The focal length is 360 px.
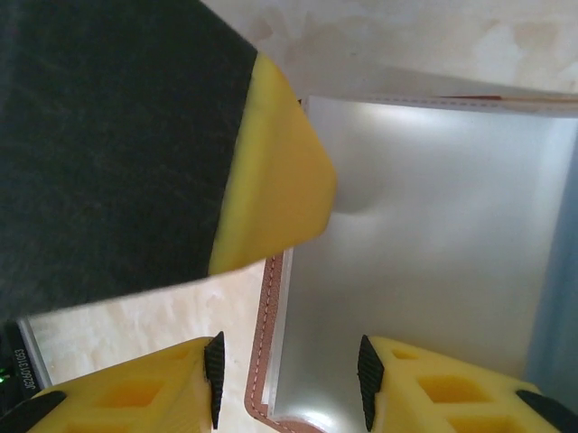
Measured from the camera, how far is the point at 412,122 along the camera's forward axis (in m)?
0.094

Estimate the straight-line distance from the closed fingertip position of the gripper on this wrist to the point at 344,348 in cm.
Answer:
1.8

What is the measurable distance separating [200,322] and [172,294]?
0.078ft

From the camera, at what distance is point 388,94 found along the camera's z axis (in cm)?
10.6

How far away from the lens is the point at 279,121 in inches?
2.26

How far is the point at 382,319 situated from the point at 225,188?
0.212 feet

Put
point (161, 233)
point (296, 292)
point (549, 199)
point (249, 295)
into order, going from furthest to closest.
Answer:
1. point (249, 295)
2. point (296, 292)
3. point (549, 199)
4. point (161, 233)

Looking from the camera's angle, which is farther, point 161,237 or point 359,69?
point 359,69

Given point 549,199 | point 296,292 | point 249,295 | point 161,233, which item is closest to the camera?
point 161,233

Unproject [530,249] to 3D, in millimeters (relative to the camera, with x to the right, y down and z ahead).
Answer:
(54, 7, 79)

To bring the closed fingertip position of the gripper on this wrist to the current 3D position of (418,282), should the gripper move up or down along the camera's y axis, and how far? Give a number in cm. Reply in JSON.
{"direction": "up", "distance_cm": 1.9}

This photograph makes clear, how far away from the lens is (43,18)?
36 mm

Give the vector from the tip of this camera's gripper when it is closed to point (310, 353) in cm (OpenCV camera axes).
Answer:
(0.6, 0.6, 1.6)

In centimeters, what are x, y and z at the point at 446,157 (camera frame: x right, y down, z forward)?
(4.0, -1.6, 8.9)

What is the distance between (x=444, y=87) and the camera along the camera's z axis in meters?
0.096

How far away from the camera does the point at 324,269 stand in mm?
108

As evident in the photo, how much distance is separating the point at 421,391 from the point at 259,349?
6.9 cm

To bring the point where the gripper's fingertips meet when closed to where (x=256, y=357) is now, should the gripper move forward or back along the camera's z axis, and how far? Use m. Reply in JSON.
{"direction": "forward", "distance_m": 0.030}

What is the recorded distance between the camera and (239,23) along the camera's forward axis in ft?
0.498

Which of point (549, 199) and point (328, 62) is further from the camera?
point (328, 62)

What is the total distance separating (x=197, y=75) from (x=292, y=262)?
75mm

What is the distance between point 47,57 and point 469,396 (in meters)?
0.085

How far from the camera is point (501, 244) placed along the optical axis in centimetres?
8.2

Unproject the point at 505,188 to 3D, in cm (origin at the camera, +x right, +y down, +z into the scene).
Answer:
(5.0, -0.8, 8.2)

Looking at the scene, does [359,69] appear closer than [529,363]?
No

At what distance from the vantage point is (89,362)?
215 mm
